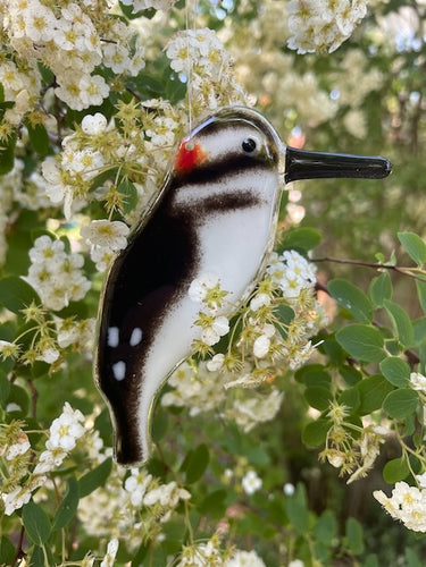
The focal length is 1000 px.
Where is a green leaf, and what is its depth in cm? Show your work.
Pixel: (67, 505)
Edge pixels: (57, 529), (76, 480)
Apparent size = sqrt((76 - 57)**2 + (529 - 480)**2) = 53 px
Physical size ~ 1.7 cm
Depth = focal length * physical size / apparent size = 1000 * 1.7 / 53 = 32.1 cm
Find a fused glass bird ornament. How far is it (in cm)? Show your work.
Pixel: (197, 246)
Edge pixels: (115, 454), (272, 127)
Apparent size = sqrt((272 - 115)**2 + (454 - 127)**2) = 363 px
Physical size ~ 10.6 cm
Depth = focal length * physical size / apparent size = 1000 * 10.6 / 363 = 29.2 cm
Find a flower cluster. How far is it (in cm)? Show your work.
Pixel: (110, 152)
Edge pixels: (65, 216), (172, 107)
Apparent size = sqrt((172 - 65)**2 + (216 - 107)**2) = 153 px
Physical size ~ 4.6 cm
Depth = focal length * physical size / apparent size = 1000 * 4.6 / 153 = 30.1 cm
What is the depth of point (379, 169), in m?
0.300
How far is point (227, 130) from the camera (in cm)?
28.9
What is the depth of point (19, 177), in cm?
44.2
